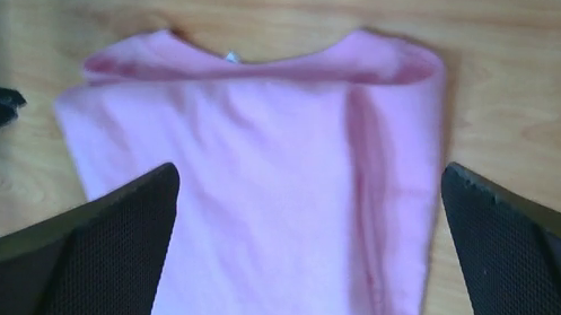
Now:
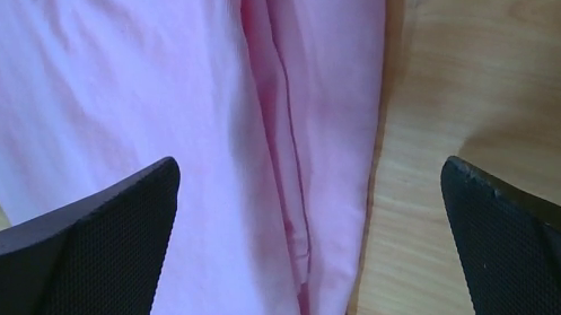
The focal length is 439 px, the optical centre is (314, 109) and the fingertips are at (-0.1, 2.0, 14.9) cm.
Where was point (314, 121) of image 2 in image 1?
[389, 201]
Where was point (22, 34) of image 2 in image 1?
[163, 135]
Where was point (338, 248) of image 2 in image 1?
[405, 295]
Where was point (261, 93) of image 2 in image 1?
[357, 183]
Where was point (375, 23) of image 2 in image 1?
[435, 139]
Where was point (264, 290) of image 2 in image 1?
out of view
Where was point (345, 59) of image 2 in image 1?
[416, 161]
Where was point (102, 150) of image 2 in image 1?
[221, 223]
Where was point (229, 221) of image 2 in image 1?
[328, 276]
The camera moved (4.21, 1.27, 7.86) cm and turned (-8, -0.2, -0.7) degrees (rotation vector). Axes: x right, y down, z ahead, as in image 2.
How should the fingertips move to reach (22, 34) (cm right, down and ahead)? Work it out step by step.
Match in image 1: (163, 135)
Lens distortion: small
With the camera's turn undone = (163, 135) rotated by (8, 0.2, 0.7) degrees = (165, 72)
Shift in x = 165 - 22 = 143 px
Pixels from centre = 165 - 314 = -149 px
Depth = (focal length * move right - pixels from centre * move ahead) / shift = (439 * 4.21 - (-149) * 7.86) / 143 = (1848.19 - (-1171.14)) / 143 = 3019.33 / 143 = 21.1 cm
Right of the camera: about -14.3 cm
Down from the camera: about -3.7 cm
Offset = (right, down, depth) - fingertips = (-14.3, -3.7, 21.1) - (-0.1, 2.0, 14.9) = (-14.2, -5.7, 6.2) cm
Between the fingers? no
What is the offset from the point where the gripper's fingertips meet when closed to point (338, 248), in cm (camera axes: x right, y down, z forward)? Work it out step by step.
Match in image 1: (405, 295)
Lens distortion: small
With the camera's turn undone = (405, 295) rotated by (8, 0.2, 0.7) degrees = (400, 227)
Shift in x = 400 - 338 = 62 px
Pixels from centre = 400 - 314 = 86 px
Depth = (focal length * move right - pixels from centre * move ahead) / shift = (439 * 4.21 - 86 * 7.86) / 62 = (1848.19 - 675.96) / 62 = 1172.23 / 62 = 18.9 cm
Right of the camera = (x - centre x) * depth / focal length = (338 - 314) * 18.9 / 439 = 1.0 cm
Down from the camera = (y - centre y) * depth / focal length = (248 - 109) * 18.9 / 439 = 6.0 cm
Offset = (right, down, depth) - fingertips = (1.0, 6.0, 18.9) - (-0.1, 2.0, 14.9) = (1.1, 4.0, 4.0) cm
Between the fingers? no
